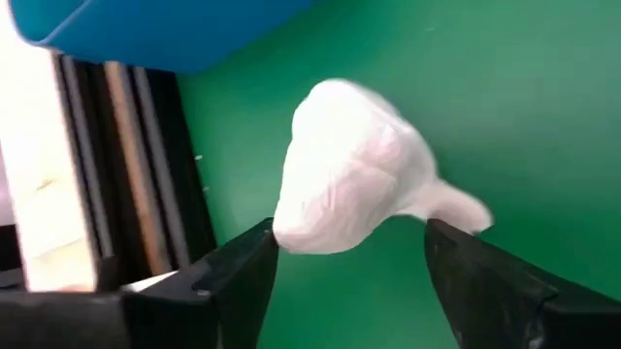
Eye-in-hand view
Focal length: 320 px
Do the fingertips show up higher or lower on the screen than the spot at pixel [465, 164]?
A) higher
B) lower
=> B) lower
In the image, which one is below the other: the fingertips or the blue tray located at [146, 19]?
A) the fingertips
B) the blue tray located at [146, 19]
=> A) the fingertips
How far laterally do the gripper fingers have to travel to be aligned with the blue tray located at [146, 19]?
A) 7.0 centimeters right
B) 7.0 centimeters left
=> B) 7.0 centimeters left
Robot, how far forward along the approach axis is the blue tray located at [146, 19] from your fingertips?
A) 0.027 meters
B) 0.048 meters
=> A) 0.027 meters
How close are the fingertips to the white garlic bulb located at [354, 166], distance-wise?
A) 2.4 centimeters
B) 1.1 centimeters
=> A) 2.4 centimeters
